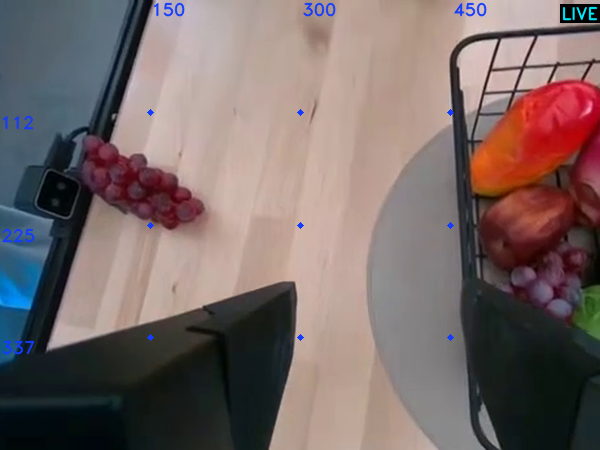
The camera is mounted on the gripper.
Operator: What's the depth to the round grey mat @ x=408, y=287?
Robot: The camera is 0.386 m from the round grey mat @ x=408, y=287.
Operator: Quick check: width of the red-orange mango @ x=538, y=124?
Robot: About 0.058 m, judging by the image.
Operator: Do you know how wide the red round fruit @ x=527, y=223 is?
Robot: I'd say 0.052 m.
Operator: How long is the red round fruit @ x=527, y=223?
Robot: That's around 0.077 m.
